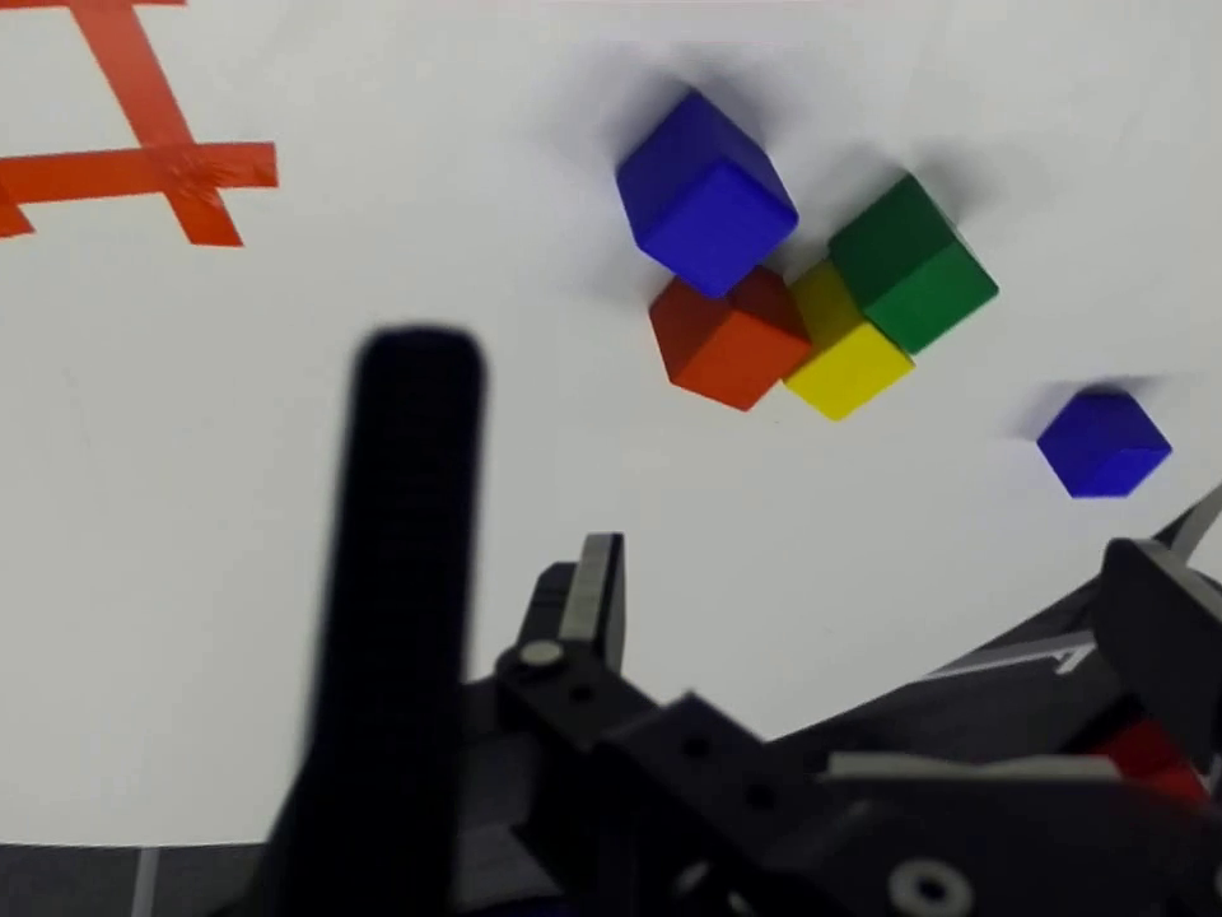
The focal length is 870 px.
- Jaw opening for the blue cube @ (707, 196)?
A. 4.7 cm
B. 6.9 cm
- B
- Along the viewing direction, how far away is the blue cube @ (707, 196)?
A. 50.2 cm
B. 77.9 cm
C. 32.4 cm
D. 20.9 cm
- C
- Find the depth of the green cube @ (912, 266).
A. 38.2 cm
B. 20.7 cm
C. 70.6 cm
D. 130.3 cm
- A
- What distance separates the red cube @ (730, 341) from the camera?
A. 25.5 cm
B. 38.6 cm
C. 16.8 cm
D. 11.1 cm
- B
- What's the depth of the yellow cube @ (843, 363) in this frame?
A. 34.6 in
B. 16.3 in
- B
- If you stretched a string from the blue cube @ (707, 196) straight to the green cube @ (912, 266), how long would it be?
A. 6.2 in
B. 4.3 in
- B
